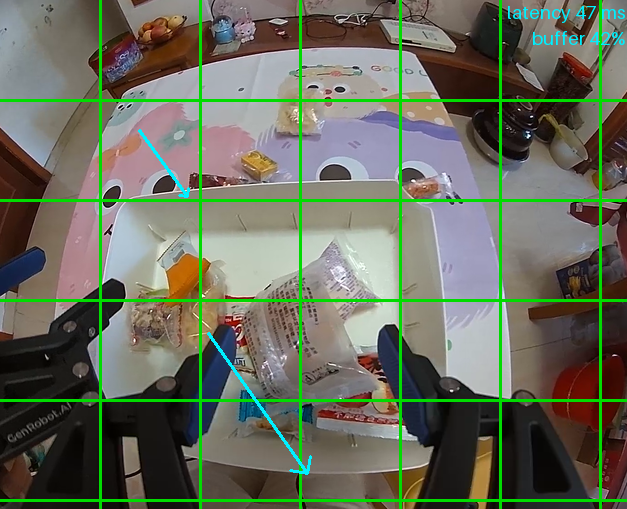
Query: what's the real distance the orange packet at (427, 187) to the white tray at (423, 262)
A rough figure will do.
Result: 0.12 metres
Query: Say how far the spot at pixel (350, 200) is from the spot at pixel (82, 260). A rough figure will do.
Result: 0.41 metres
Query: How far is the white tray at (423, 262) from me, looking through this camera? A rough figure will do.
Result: 0.24 metres
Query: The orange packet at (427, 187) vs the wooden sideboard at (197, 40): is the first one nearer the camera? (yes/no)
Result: Yes
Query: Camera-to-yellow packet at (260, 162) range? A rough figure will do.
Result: 0.33 metres
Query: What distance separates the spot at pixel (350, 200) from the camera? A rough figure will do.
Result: 0.27 metres
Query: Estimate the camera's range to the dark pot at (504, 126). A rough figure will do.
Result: 0.95 metres
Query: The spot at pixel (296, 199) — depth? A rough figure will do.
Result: 0.26 metres
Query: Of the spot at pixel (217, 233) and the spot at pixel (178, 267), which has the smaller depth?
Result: The spot at pixel (178, 267)
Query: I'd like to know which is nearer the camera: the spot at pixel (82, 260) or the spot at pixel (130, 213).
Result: The spot at pixel (130, 213)
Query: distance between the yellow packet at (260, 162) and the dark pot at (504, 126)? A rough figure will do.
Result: 1.23 metres
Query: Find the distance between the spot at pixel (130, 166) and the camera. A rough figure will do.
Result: 0.37 metres
